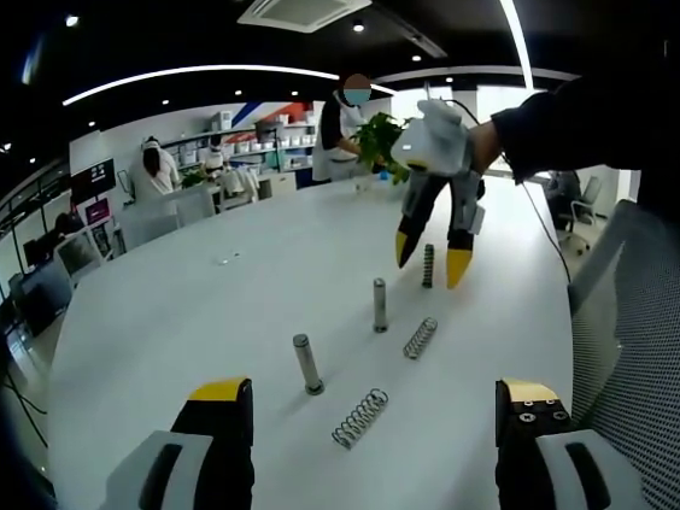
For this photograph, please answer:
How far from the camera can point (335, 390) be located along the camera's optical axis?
0.19 meters

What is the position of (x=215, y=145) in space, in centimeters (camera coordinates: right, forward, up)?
(-200.4, 343.8, 175.6)

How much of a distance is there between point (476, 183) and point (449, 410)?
0.756 feet

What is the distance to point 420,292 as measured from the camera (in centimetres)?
32.5

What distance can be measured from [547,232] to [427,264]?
47.1cm

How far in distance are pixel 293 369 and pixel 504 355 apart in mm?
207

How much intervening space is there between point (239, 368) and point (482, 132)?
380mm

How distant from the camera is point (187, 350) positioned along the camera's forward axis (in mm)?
246

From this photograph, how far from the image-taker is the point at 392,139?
2.554 feet

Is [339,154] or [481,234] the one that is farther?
[339,154]

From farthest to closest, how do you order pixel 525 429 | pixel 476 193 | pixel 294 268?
pixel 294 268 > pixel 476 193 > pixel 525 429

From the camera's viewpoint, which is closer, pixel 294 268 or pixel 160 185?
pixel 294 268

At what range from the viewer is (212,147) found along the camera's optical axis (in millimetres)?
3316

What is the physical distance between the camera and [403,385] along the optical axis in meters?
0.19

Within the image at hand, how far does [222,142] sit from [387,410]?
431.0cm

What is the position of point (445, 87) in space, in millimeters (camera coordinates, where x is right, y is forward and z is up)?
(1838, 3642, 3128)

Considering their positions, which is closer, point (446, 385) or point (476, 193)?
point (446, 385)

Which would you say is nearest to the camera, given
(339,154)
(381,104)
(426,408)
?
(426,408)

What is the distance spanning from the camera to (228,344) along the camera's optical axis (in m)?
0.26

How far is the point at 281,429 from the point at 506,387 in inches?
6.30

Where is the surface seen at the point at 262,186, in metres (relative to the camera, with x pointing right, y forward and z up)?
(-0.883, 2.715, 0.779)

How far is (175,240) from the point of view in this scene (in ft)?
2.43

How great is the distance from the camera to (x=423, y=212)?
11.60 inches
